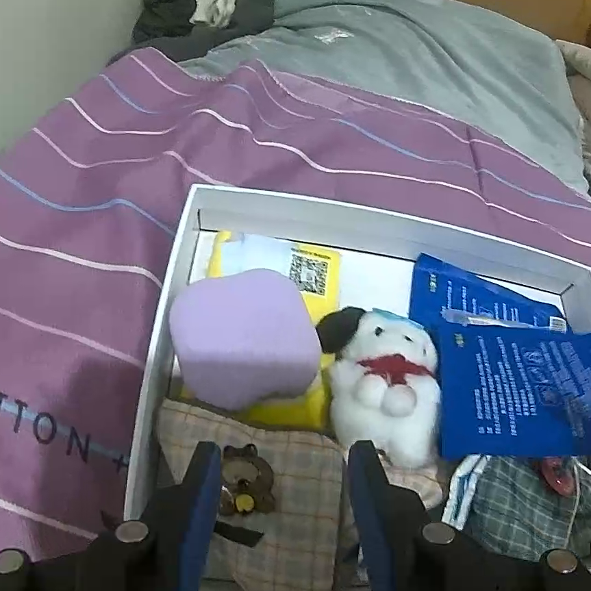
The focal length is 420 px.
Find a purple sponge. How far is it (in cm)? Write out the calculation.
Pixel: (243, 342)
Edges: (175, 356), (311, 323)
Size in pixels = √((311 − 175)² + (356 − 323)²) = 140 px
Actual size ≈ 6.2 cm
Distance = focal length × actual size ÷ size in pixels = 420 × 6.2 ÷ 140 = 18.6 cm
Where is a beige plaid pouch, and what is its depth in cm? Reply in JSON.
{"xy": [287, 534], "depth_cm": 14.3}
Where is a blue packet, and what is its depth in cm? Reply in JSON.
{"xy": [534, 400], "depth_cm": 16.8}
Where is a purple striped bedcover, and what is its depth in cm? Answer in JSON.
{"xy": [14, 281], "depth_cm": 18.3}
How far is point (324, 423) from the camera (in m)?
0.182
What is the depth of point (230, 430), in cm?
16.1
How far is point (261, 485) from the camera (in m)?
0.150
